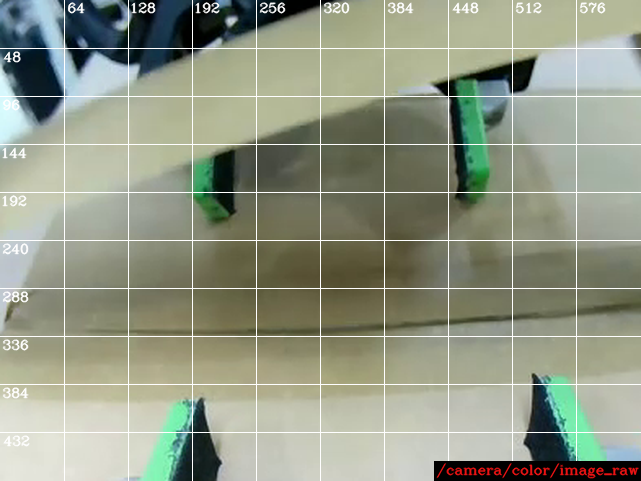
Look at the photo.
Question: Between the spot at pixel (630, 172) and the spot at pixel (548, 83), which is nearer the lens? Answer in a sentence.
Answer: Pretty sure it's the spot at pixel (630, 172).

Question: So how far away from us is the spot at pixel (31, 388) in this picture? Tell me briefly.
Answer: Estimated at 172mm.

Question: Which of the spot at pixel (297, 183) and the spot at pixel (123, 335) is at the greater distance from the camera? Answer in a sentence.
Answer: The spot at pixel (297, 183) is more distant.

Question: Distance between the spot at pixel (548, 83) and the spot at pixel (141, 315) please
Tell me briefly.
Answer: 212mm or so.

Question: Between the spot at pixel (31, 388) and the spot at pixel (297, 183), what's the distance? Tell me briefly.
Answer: Around 120mm, point to point.

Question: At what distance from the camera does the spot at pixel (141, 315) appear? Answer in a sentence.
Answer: The spot at pixel (141, 315) sits about 188mm away.

